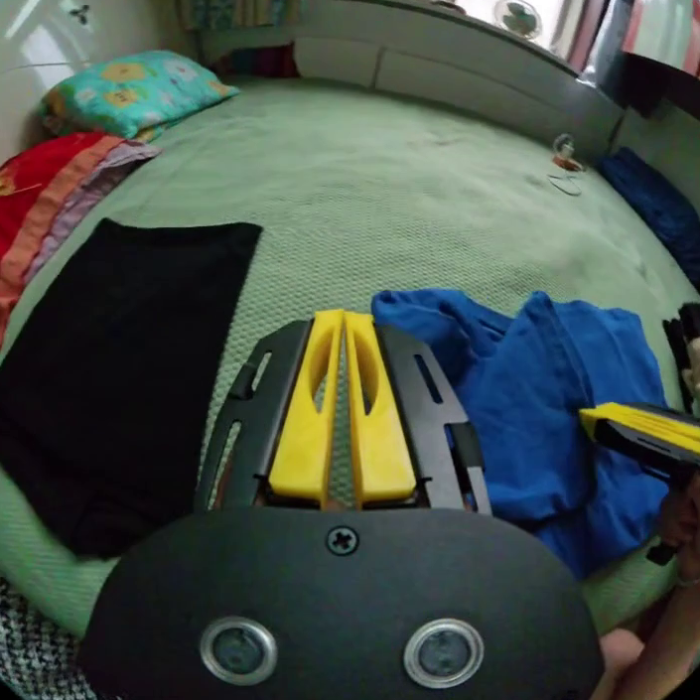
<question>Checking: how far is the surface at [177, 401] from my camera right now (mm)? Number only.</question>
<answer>218</answer>
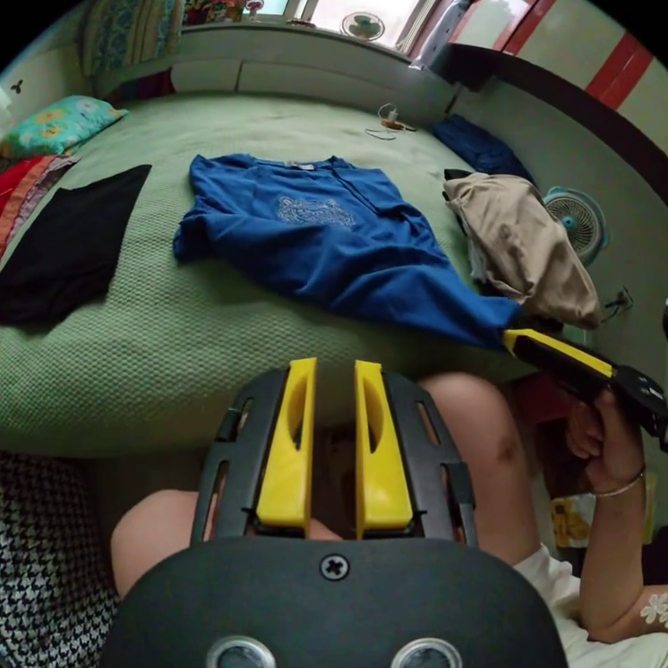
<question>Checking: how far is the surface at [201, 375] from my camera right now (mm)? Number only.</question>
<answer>287</answer>
